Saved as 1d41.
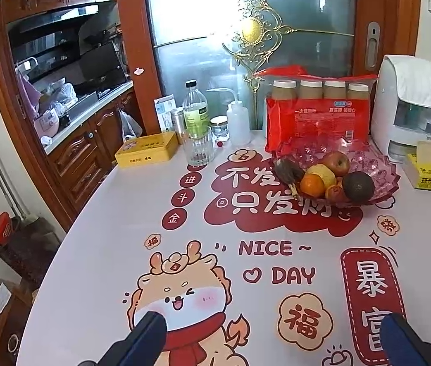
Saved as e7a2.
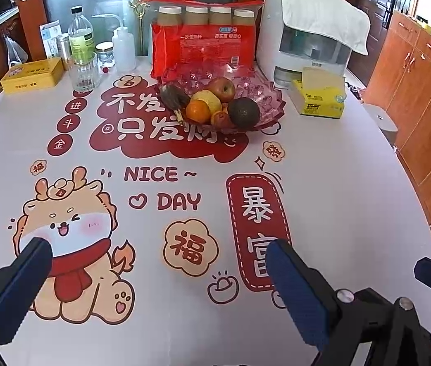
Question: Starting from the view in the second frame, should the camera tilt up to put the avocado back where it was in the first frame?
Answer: yes

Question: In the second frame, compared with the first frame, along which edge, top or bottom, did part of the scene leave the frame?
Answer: top

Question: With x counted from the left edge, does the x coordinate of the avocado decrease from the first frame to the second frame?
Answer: yes

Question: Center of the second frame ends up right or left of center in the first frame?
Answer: right

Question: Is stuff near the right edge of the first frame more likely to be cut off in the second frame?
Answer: no

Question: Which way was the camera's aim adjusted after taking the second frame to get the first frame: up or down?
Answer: up

